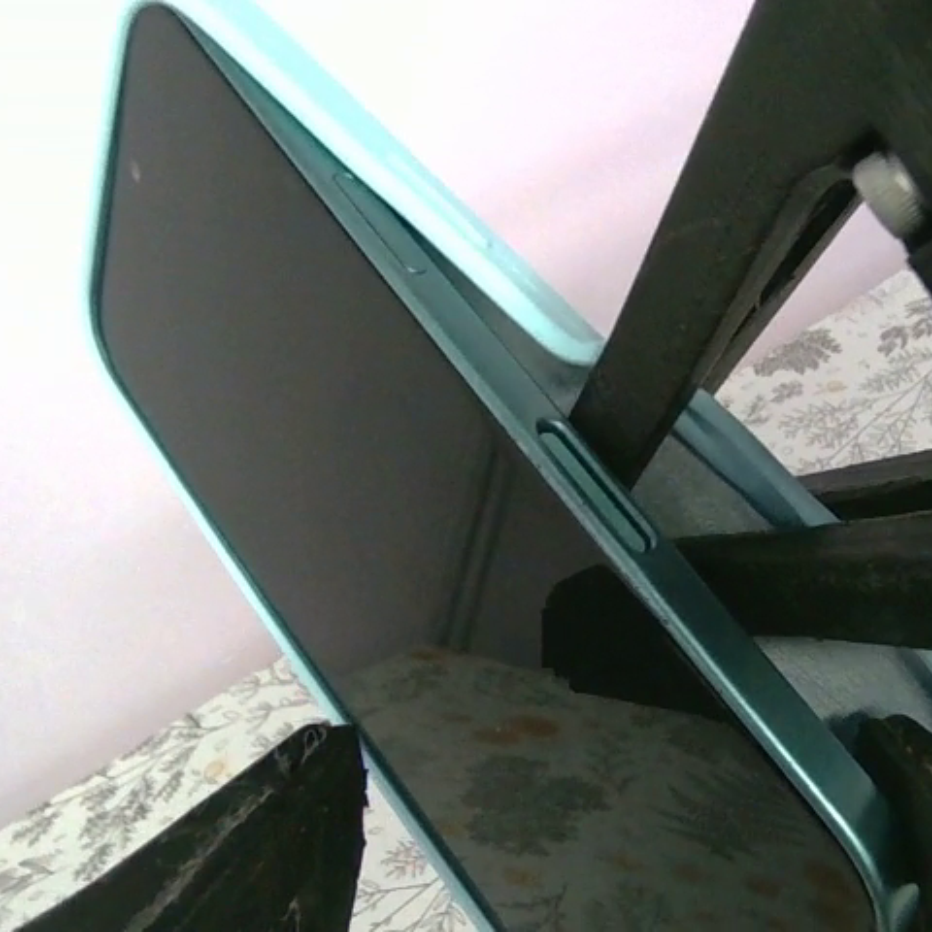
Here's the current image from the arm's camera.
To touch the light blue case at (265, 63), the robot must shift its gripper 4 centimeters left, 7 centimeters up and 4 centimeters forward.
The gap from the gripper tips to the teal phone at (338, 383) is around 6 centimeters.
